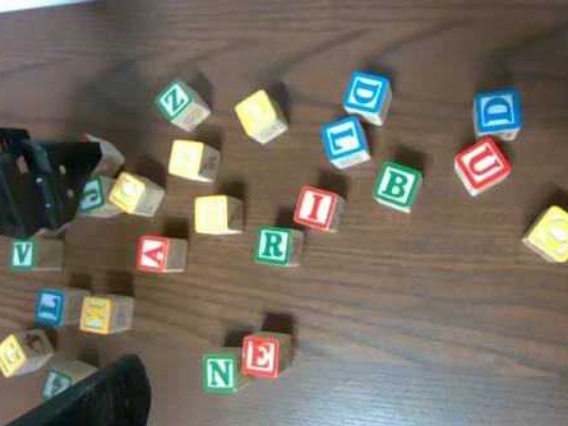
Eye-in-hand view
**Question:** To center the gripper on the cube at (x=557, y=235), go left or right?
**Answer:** right

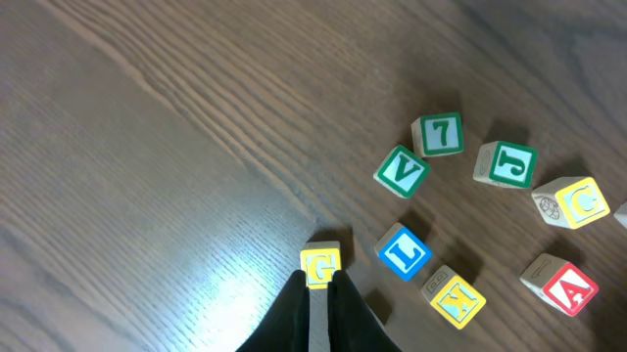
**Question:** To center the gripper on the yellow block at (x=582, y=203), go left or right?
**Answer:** right

